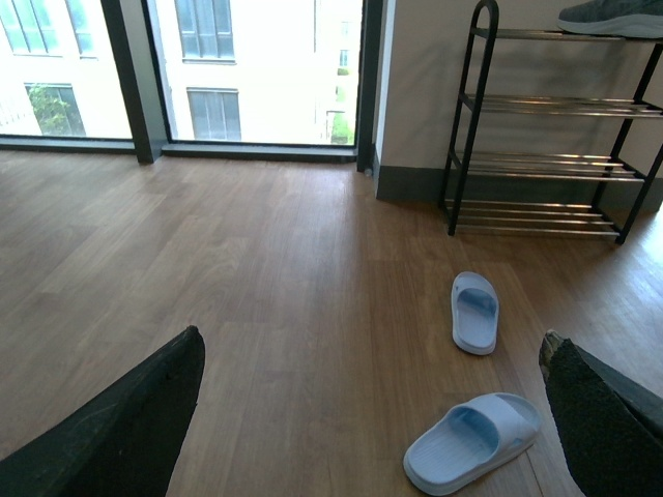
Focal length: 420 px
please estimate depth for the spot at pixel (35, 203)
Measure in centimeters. 129.9 centimeters
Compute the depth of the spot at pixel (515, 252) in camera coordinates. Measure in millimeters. 1067 millimeters
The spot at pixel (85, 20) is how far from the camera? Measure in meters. 1.588 meters
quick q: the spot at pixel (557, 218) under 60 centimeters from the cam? No
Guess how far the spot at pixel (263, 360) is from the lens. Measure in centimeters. 74.7 centimeters
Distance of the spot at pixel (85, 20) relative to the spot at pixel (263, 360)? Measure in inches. 63.6 inches
